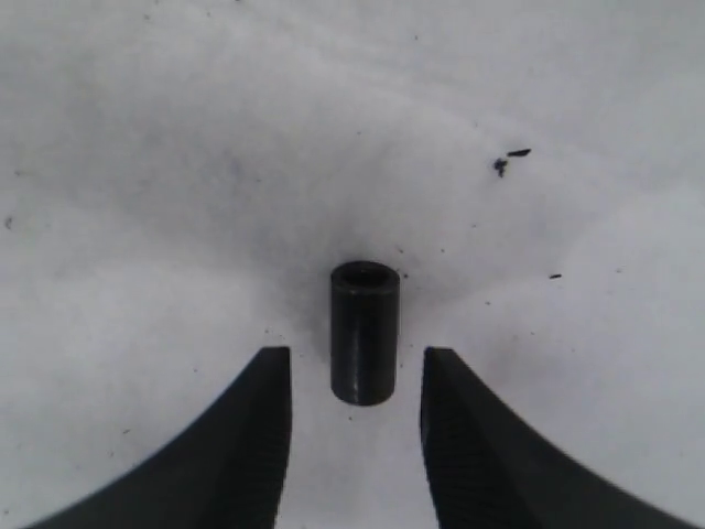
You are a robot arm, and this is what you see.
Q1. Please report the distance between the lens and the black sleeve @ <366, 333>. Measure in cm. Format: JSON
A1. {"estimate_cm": 13}

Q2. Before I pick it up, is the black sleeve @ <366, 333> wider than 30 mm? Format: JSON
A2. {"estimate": false}

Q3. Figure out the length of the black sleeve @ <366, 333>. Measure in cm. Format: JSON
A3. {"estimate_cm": 4}

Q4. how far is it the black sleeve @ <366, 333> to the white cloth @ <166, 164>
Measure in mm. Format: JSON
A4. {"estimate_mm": 61}

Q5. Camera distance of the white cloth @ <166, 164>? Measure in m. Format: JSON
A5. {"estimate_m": 0.12}

